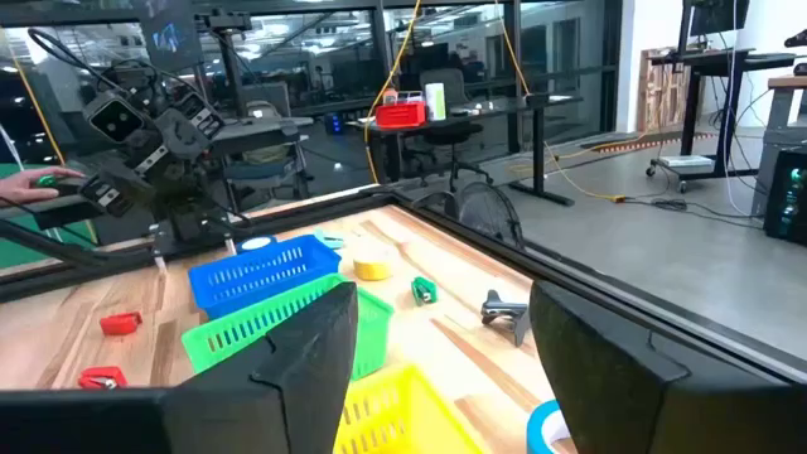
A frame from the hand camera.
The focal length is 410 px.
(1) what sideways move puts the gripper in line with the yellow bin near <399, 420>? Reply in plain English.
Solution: Estimate: 0.7 inches left.
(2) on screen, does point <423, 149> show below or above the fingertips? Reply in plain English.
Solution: Point <423, 149> appears above the fingertips in the picture.
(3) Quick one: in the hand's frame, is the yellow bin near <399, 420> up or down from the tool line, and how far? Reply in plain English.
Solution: 6.6 inches down in the tool frame.
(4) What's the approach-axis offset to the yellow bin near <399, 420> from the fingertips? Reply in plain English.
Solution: It's 4.7 inches.
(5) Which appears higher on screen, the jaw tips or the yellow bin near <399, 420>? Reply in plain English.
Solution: In the image, the jaw tips appear higher than the yellow bin near <399, 420>.
